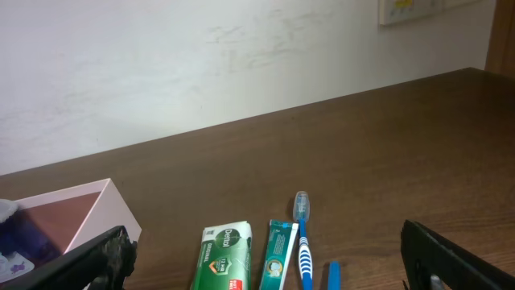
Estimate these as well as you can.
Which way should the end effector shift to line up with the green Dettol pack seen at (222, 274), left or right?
left
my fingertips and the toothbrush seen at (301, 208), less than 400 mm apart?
Yes.
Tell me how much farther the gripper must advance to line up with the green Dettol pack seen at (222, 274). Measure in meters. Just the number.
0.098
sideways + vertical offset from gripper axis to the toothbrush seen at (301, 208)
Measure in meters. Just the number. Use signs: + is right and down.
[0.054, 0.127]
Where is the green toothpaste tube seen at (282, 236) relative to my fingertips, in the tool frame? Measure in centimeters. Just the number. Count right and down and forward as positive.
[2.9, 14.2, 14.9]
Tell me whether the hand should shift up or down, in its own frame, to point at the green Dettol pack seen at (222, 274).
down
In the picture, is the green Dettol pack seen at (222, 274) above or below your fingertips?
Below.
